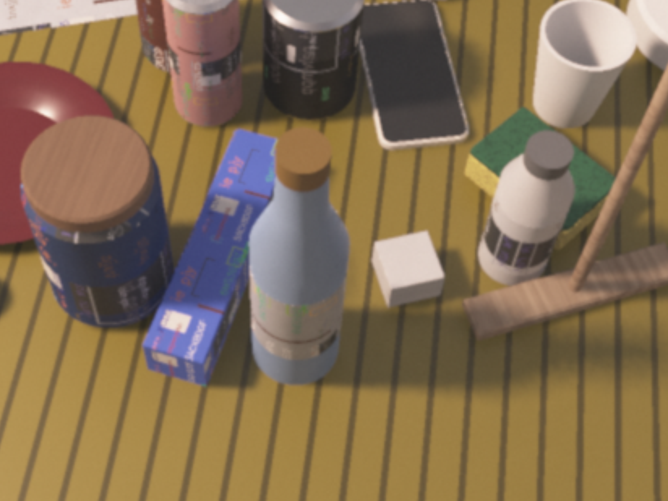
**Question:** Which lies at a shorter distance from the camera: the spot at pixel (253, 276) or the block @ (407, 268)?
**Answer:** the spot at pixel (253, 276)

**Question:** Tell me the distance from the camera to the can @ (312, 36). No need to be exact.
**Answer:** 0.81 meters

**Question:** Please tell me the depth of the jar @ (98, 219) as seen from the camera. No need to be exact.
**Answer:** 0.68 meters

